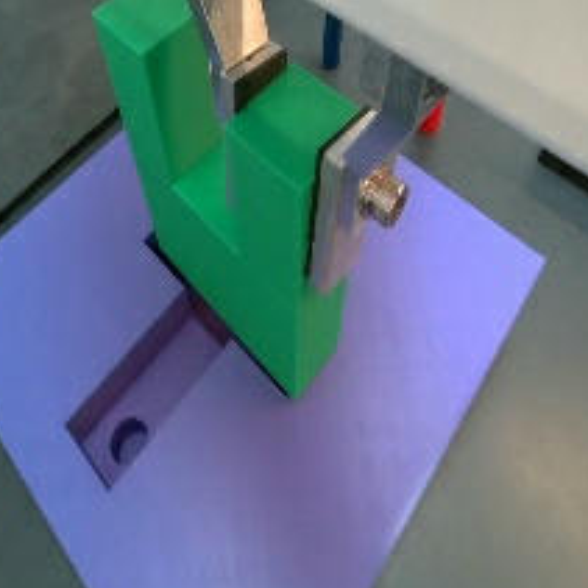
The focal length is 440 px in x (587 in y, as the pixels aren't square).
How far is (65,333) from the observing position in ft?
0.687

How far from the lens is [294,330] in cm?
16.1

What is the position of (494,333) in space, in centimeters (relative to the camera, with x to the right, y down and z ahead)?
(9.5, 1.4, 21.4)

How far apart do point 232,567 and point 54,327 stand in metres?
0.126

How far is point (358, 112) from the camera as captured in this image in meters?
0.129

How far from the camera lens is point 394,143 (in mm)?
112

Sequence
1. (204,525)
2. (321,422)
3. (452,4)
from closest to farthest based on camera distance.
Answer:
(452,4), (204,525), (321,422)

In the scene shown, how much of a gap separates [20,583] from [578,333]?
1.097ft

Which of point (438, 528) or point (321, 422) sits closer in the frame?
point (321, 422)

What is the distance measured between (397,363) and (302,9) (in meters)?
0.317

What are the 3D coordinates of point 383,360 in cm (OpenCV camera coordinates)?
(4.1, 2.4, 20.7)

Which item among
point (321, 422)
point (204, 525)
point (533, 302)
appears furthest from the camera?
point (533, 302)

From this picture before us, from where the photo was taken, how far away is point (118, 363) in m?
0.204

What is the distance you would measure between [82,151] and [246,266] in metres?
0.245

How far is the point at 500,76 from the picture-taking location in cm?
6.7

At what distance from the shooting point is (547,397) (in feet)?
0.852

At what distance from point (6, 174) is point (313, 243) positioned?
0.283m

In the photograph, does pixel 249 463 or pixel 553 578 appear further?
pixel 553 578

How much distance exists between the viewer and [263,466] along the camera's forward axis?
0.184 meters

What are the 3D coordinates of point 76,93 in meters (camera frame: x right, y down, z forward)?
(-0.170, -0.118, 0.332)

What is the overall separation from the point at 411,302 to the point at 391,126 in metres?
0.118

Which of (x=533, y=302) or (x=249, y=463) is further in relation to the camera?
(x=533, y=302)

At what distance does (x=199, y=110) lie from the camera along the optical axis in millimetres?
174
